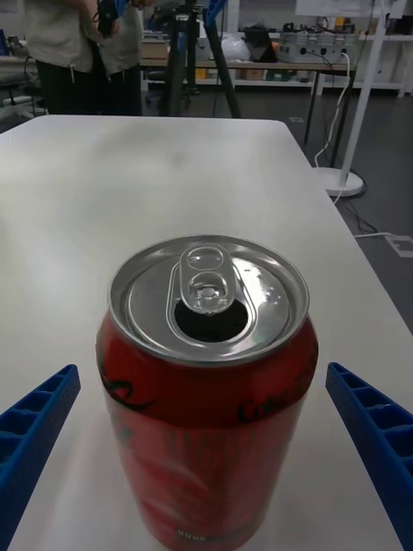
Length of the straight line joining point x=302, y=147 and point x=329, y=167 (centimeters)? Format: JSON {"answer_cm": 52.7}
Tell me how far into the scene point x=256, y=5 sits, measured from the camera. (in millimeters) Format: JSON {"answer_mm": 4004}
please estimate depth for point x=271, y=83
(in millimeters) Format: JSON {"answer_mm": 5277}
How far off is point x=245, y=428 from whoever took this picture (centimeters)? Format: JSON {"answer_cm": 8.1}
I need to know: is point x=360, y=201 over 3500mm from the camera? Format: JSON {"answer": false}
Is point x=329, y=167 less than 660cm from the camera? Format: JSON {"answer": true}
